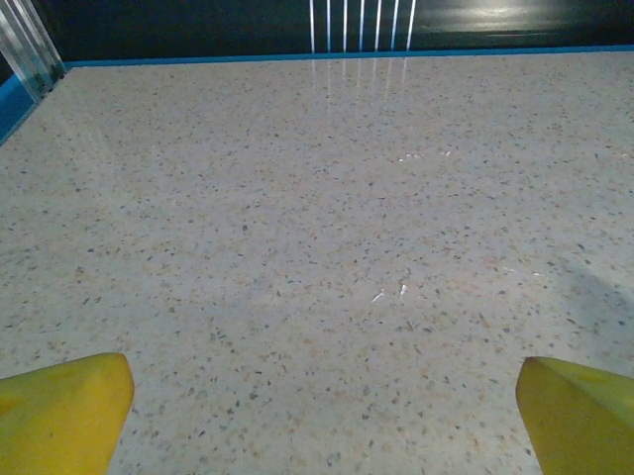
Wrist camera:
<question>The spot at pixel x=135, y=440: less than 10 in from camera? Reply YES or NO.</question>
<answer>YES</answer>
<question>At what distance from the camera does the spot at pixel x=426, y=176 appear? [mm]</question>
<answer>~283 mm</answer>
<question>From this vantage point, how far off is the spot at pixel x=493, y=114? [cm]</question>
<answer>~33.6 cm</answer>
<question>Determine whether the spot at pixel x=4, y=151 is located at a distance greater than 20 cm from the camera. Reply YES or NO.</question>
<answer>YES</answer>
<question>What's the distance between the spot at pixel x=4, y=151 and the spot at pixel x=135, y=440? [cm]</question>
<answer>~28.7 cm</answer>
